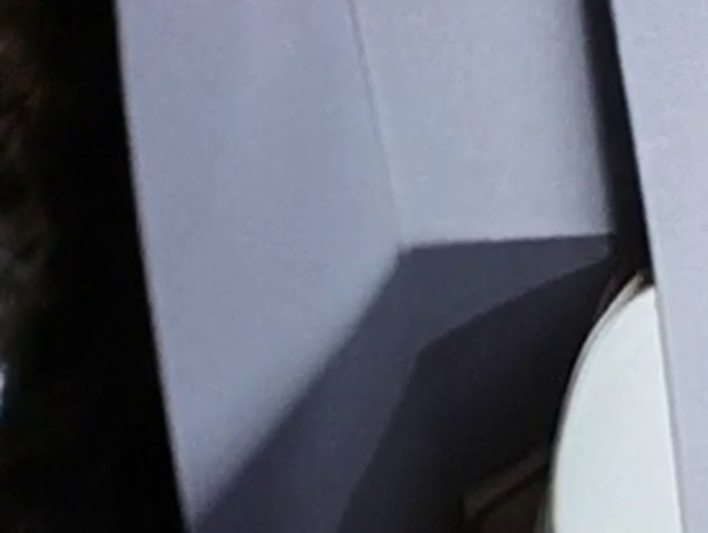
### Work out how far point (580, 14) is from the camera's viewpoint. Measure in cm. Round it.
6 cm.

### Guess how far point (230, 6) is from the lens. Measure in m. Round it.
0.05 m.

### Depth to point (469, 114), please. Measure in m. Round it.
0.06 m.

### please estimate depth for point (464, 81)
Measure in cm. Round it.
6 cm.

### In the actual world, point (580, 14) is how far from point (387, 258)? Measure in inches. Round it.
1 in.

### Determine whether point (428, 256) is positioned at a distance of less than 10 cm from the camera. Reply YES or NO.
YES.

